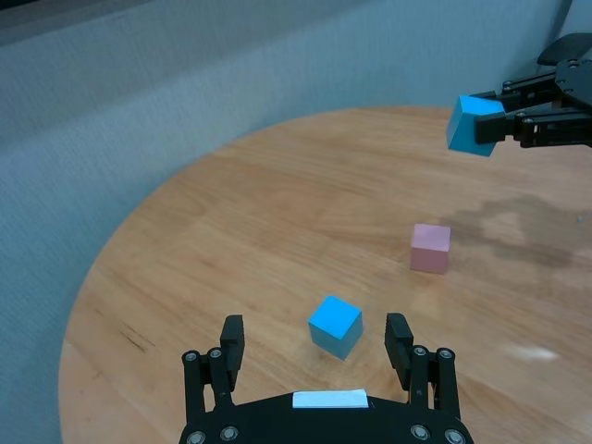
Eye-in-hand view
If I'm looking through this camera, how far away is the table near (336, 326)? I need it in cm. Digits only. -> 26.5
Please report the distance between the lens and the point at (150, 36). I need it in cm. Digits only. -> 44.0
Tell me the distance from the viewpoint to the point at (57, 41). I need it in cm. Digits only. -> 38.6
